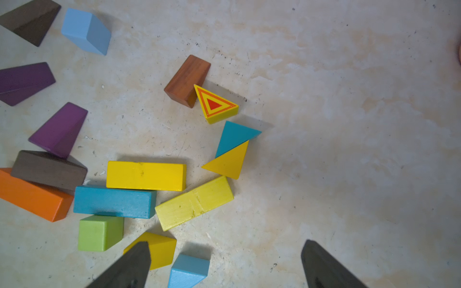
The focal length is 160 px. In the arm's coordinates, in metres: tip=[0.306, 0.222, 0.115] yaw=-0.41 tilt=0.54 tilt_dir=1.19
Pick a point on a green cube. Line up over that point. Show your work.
Green cube: pixel (100, 229)
Spot straight below the gripper: (229, 204)
Gap right in the picture ≈ -0.137 m
Gap up in the picture ≈ -0.020 m
Picture right, in the arm's axes = (cos(yaw), sin(yaw)) = (cos(-0.41), sin(-0.41)) = (0.917, -0.399)
Picture up, in the arm's axes = (-sin(yaw), cos(yaw)) = (0.399, 0.917)
Move = gap right * picture right + gap up * picture up = -0.137 * (0.917, -0.399) + (-0.020) * (0.399, 0.917) = (-0.134, 0.036) m
Goal = tip + move = (0.306, 0.222) + (-0.134, 0.036) = (0.172, 0.258) m
Length of the move = sqrt((-0.134)^2 + 0.036^2) = 0.139 m
Already lined up (within 0.02 m)? 0.139 >= 0.02, so no
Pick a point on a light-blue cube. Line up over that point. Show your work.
Light-blue cube: pixel (84, 29)
Spot straight below the gripper: (229, 204)
Gap right in the picture ≈ -0.163 m
Gap up in the picture ≈ 0.184 m
Picture right, in the arm's axes = (cos(yaw), sin(yaw)) = (cos(-0.41), sin(-0.41)) = (0.917, -0.399)
Picture up, in the arm's axes = (-sin(yaw), cos(yaw)) = (0.399, 0.917)
Move = gap right * picture right + gap up * picture up = -0.163 * (0.917, -0.399) + 0.184 * (0.399, 0.917) = (-0.076, 0.234) m
Goal = tip + move = (0.306, 0.222) + (-0.076, 0.234) = (0.230, 0.456) m
Length of the move = sqrt((-0.076)^2 + 0.234^2) = 0.246 m
Already lined up (within 0.02 m)? 0.246 >= 0.02, so no
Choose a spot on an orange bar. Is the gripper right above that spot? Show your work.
Orange bar: pixel (47, 202)
Spot straight below the gripper: (229, 204)
Gap right in the picture ≈ -0.213 m
Gap up in the picture ≈ 0.003 m
Picture right, in the arm's axes = (cos(yaw), sin(yaw)) = (cos(-0.41), sin(-0.41)) = (0.917, -0.399)
Picture up, in the arm's axes = (-sin(yaw), cos(yaw)) = (0.399, 0.917)
Move = gap right * picture right + gap up * picture up = -0.213 * (0.917, -0.399) + 0.003 * (0.399, 0.917) = (-0.194, 0.088) m
Goal = tip + move = (0.306, 0.222) + (-0.194, 0.088) = (0.112, 0.310) m
Length of the move = sqrt((-0.194)^2 + 0.088^2) = 0.213 m
Lined up (within 0.02 m)? 0.213 >= 0.02, so no
